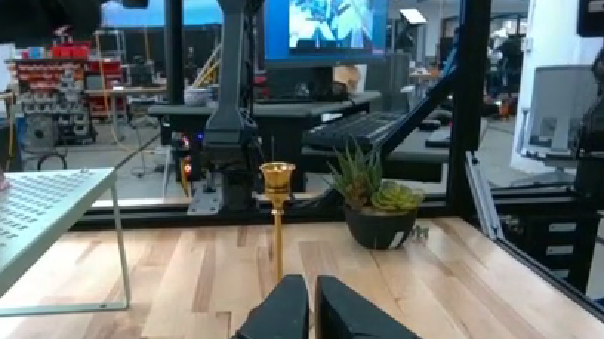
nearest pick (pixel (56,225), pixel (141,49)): pixel (56,225)
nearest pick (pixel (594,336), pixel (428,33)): pixel (594,336)
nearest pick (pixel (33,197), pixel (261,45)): pixel (33,197)
